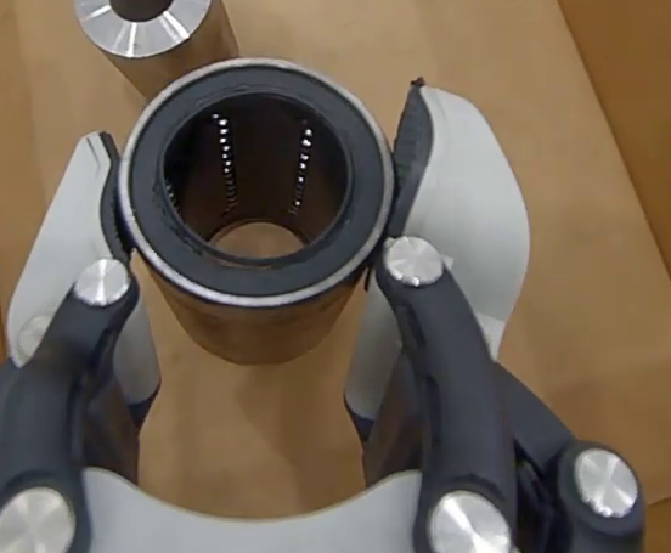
### How far is point x=571, y=327 from where the picture was taken? (in centimeters) Digits only.
18.0

### Work out how far point x=253, y=469 is from the camera's viewpoint. (in centimeters) Digits only.
18.1

### What is the depth value of point x=221, y=428? (in centimeters) Digits only.
18.1

### What depth would a depth sensor at the camera report for point x=292, y=33? (in centimeters) Digits only.
18.1

### Using depth, how far is point x=253, y=469 from point x=563, y=248? (in centimeters) Digits only.
11.1

### Does point x=78, y=84 fall at a range of less than 10cm from the camera? True or false?
False.

### Give the depth of point x=23, y=105 relative to the camera. (in centimeters) Digits only.
18.1

### Tell me the distance from the viewpoint to point x=563, y=248. (in centimeters) Digits only.
18.0

